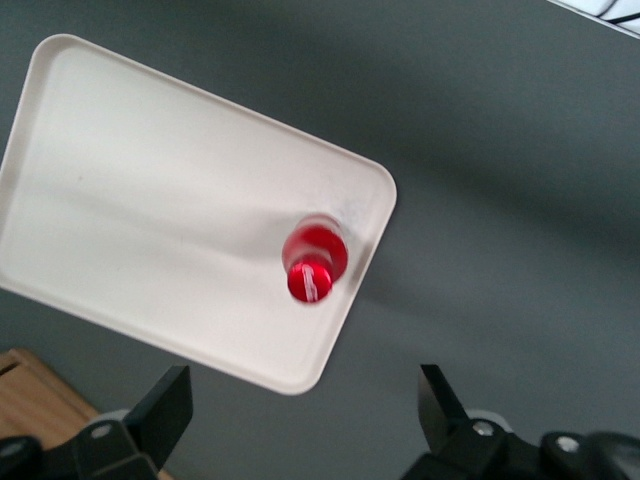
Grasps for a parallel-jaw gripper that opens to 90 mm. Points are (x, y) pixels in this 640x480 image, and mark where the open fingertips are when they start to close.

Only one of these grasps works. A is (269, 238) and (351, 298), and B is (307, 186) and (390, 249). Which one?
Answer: A

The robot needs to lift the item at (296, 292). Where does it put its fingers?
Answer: [[275, 263], [346, 262]]

